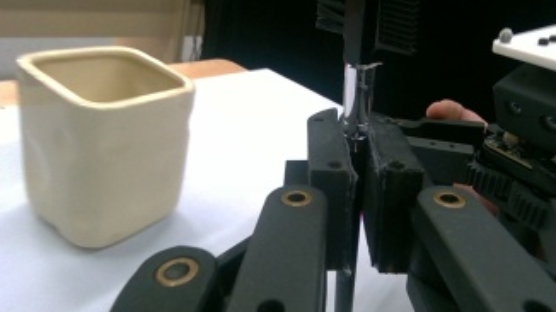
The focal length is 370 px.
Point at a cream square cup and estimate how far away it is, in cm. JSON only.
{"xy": [108, 196], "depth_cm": 21.9}
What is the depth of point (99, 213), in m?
0.222
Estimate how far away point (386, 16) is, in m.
0.092
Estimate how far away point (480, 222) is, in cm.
6.7
